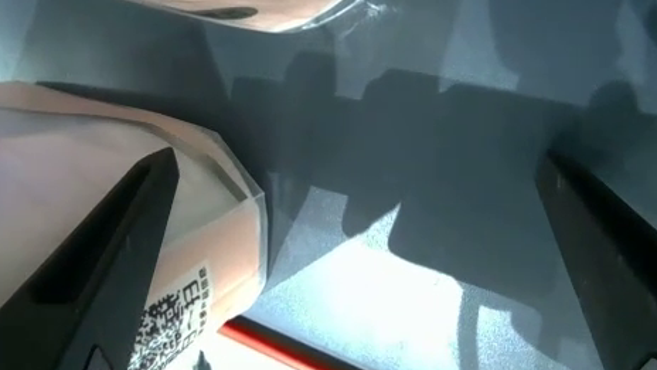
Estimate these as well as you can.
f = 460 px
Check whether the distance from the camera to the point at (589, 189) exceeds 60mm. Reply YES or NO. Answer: YES
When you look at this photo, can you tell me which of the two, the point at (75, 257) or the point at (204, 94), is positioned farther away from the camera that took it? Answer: the point at (204, 94)
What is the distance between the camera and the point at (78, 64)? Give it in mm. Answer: 197mm
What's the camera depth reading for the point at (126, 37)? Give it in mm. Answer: 181mm
